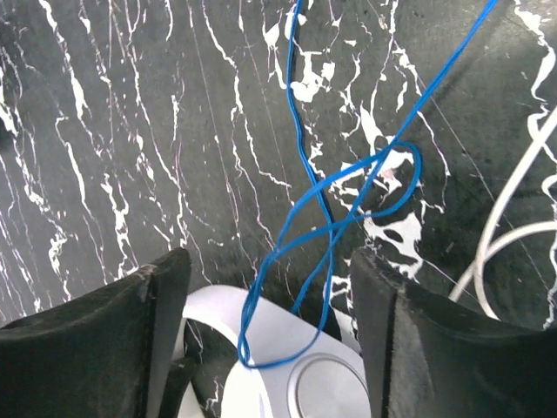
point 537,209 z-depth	14.2 centimetres
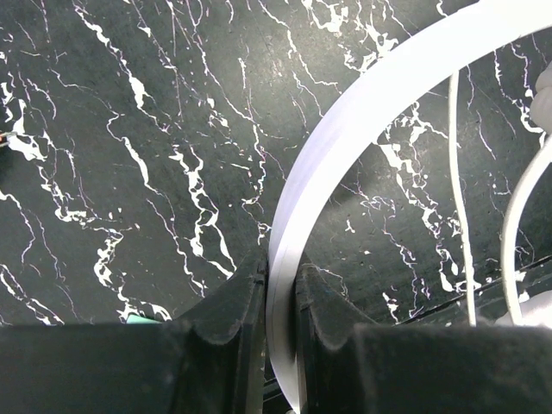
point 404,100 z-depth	8.9 centimetres
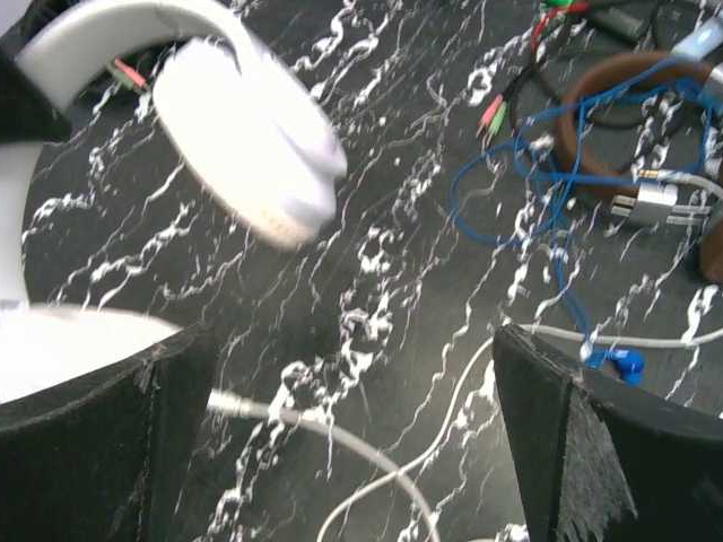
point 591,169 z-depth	36.5 centimetres
